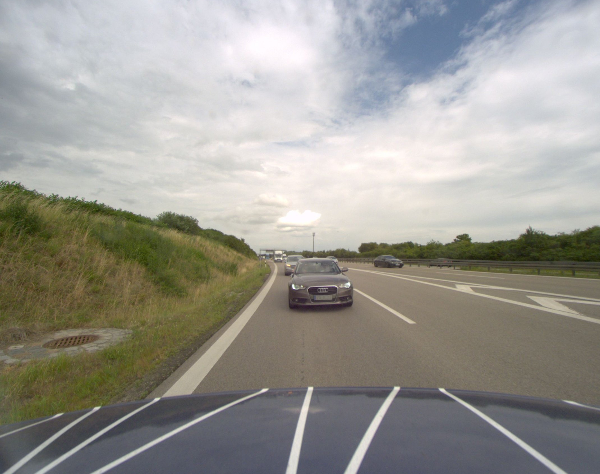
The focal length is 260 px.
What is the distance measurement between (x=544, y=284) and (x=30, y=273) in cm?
2024

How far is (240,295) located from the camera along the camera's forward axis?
11712 mm

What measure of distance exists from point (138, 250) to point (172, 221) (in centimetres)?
4229

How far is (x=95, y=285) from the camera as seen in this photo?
9.06 metres

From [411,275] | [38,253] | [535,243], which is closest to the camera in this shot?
[38,253]

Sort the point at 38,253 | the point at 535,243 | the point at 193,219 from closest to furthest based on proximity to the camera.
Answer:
1. the point at 38,253
2. the point at 535,243
3. the point at 193,219

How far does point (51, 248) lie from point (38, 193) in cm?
2132

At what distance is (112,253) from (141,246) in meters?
2.20

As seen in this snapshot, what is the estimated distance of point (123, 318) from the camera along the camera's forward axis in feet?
24.2

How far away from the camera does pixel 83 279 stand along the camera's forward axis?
28.8ft

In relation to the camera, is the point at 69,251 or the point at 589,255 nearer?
the point at 69,251

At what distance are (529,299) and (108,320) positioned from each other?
13341 mm

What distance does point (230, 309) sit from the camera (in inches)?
335

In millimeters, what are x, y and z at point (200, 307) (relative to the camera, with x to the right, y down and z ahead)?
(-3612, 2599, 9341)

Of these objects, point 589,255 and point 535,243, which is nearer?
point 589,255

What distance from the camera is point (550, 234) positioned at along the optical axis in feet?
116

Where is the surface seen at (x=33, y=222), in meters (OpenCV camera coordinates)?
(-9.35, -0.46, 9.51)

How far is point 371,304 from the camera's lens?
27.0 ft

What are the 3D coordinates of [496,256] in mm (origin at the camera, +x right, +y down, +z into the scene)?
(32213, 3150, 40126)

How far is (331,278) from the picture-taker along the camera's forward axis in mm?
7389

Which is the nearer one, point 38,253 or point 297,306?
point 297,306

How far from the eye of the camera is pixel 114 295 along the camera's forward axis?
928 cm

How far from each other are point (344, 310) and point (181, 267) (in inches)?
508
